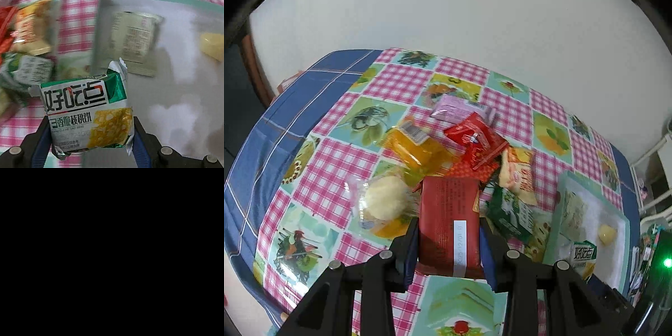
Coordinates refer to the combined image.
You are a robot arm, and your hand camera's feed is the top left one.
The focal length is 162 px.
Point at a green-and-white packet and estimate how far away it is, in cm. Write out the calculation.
Location: (88, 109)
Endpoints: (50, 128), (128, 103)
Apparent span = √((128 - 50)² + (128 - 103)²) = 82 px
Real span ≈ 5.2 cm
Distance = focal length × real span / apparent span = 162 × 5.2 / 82 = 10.3 cm
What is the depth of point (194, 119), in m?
0.158
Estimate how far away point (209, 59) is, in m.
0.179
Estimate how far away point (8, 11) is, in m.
0.215
